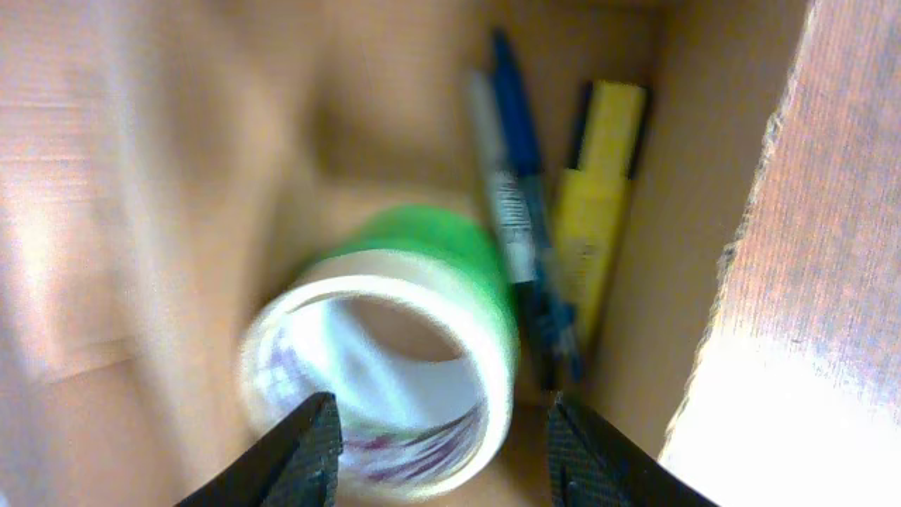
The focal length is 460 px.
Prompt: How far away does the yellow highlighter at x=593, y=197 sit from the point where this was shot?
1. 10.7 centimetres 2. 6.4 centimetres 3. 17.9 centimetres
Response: 3

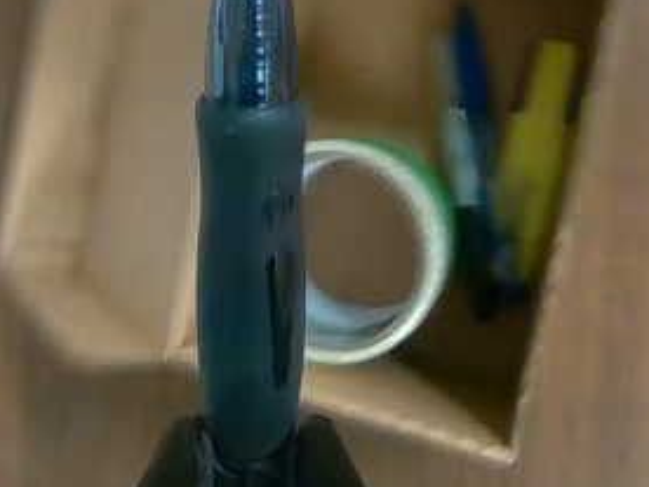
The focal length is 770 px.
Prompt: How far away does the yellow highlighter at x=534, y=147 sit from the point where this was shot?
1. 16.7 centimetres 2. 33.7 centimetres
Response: 2

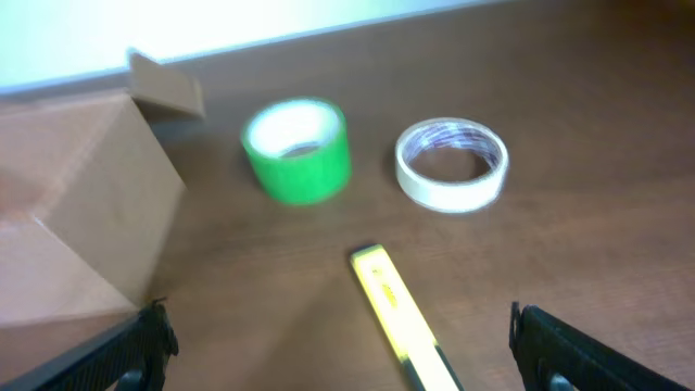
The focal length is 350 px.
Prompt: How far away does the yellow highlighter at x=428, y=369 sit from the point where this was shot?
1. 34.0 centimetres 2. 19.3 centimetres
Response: 2

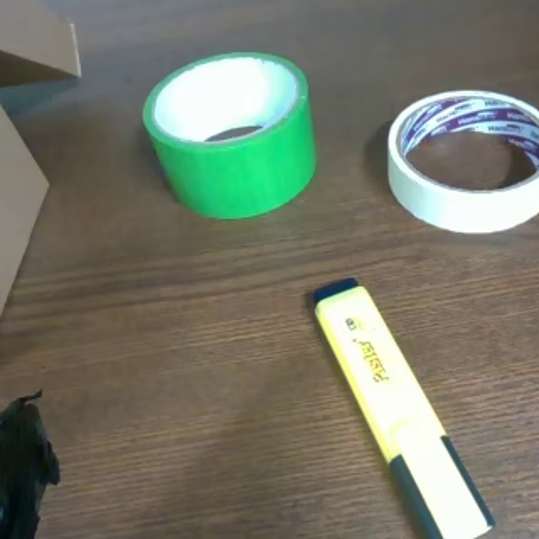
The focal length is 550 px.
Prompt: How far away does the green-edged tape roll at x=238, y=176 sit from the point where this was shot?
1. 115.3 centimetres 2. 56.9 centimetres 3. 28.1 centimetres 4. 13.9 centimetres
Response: 3

